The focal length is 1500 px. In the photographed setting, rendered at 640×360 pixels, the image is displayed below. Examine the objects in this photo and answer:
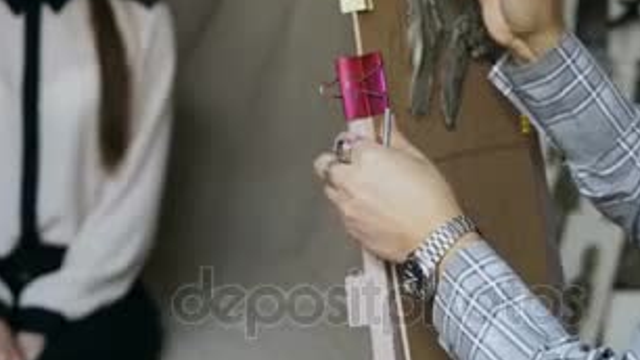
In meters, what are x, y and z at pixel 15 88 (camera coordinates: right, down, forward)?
(-0.42, -0.12, 2.06)

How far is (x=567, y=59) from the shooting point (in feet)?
4.44

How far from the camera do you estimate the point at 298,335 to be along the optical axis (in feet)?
7.29

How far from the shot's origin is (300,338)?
2.22 meters

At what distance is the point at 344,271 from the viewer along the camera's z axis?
95.1 inches

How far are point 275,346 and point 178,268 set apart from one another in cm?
27

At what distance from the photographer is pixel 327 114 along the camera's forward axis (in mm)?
2442

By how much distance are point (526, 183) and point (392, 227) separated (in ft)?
1.13

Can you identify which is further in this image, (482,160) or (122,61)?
(122,61)

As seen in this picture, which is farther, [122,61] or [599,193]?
[122,61]

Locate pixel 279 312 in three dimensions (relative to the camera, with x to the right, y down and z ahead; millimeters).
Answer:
(-62, 202, 2279)

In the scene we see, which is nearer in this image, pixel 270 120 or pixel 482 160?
pixel 482 160

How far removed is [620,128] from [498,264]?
0.34m

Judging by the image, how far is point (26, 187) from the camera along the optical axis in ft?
6.75

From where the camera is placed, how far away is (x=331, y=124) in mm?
2440

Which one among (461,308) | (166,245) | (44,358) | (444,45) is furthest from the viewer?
(166,245)

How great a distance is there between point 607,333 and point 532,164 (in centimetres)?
120

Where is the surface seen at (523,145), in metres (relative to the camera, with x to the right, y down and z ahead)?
(0.20, -0.03, 1.45)

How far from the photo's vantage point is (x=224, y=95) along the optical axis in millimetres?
2406

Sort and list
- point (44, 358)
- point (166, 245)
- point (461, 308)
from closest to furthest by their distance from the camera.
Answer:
point (461, 308)
point (44, 358)
point (166, 245)

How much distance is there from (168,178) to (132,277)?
0.35 metres

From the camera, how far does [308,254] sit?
2.43 m

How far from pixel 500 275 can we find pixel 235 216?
4.53 feet
